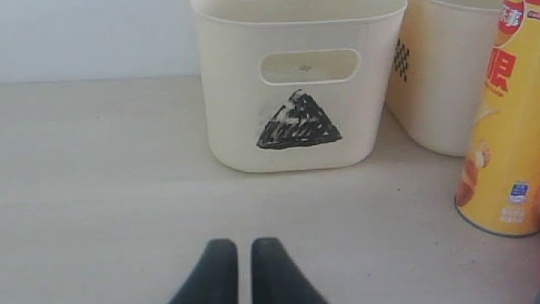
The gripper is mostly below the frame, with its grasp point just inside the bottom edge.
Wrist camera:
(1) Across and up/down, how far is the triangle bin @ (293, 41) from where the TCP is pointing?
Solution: 1.4 in right, 0.2 in up
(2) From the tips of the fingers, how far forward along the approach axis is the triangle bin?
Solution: 12.2 in
